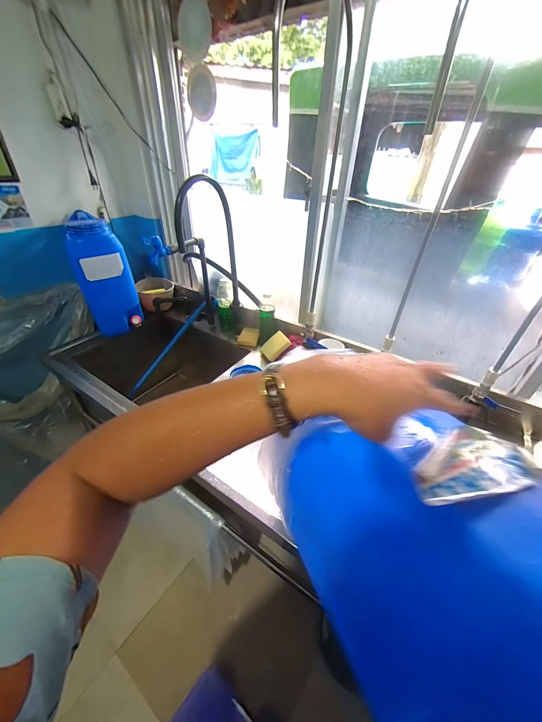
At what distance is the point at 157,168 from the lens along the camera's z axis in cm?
112.4

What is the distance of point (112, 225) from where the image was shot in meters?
1.13

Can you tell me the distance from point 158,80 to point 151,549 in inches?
72.16

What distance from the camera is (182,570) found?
1.19 m

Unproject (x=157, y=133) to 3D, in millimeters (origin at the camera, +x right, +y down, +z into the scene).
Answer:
(-438, -880, 1070)

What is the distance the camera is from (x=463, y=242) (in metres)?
0.71

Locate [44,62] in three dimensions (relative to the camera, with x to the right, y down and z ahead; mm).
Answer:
(-710, -937, 865)

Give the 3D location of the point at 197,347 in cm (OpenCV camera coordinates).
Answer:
(-37.0, -6.7, 140.1)

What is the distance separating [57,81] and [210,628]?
1.97 metres

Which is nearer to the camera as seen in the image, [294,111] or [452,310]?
[452,310]

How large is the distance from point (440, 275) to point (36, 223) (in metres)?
1.39

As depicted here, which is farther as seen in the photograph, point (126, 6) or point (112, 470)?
point (126, 6)

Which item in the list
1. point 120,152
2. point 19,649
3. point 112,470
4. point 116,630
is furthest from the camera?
point 120,152

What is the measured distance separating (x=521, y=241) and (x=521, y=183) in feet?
1.22

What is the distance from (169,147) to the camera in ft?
3.76

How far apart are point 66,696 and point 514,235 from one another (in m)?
3.29

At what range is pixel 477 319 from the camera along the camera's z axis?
0.77 m

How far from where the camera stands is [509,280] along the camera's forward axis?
6.599 feet

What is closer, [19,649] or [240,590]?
[19,649]

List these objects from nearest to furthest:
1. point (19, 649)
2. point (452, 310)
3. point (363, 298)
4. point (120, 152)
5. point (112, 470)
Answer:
point (19, 649), point (112, 470), point (452, 310), point (363, 298), point (120, 152)

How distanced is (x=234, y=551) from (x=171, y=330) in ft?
3.19

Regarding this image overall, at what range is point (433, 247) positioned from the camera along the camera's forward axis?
2.409 feet

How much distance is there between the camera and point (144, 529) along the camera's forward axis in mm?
1169
